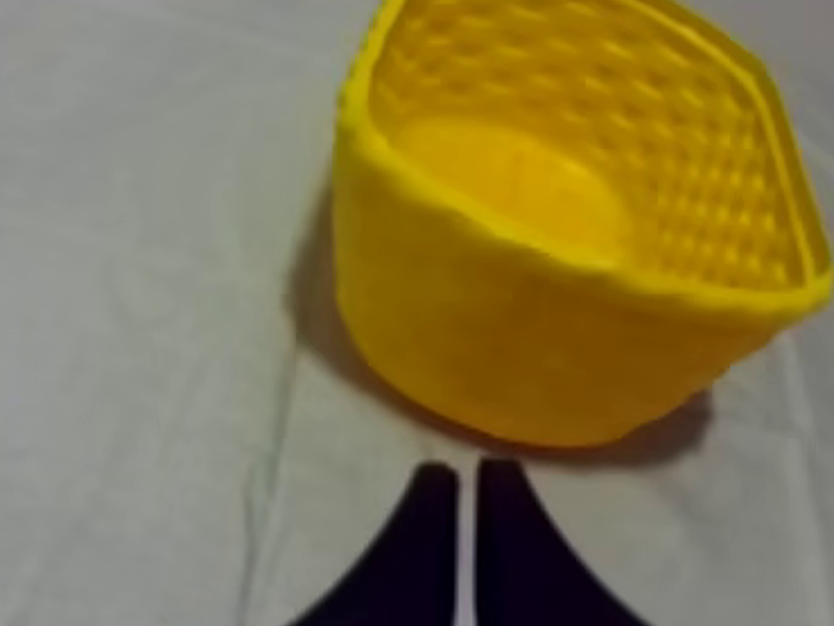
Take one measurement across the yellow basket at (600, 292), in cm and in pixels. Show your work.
Real size: about 15.8 cm
Edge pixels: (343, 100), (790, 323)
Size in the image = sqrt((790 - 343)^2 + (323 - 100)^2) = 500 px
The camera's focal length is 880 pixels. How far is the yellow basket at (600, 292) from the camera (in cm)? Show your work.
Distance from the camera = focal length * real size / size in the image = 880 * 15.8 / 500 = 27.8 cm
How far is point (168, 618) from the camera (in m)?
0.24
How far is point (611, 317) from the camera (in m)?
0.26
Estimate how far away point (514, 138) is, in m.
0.46
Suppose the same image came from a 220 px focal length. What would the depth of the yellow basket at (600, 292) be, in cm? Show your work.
Distance from the camera = focal length * real size / size in the image = 220 * 15.8 / 500 = 7.0 cm
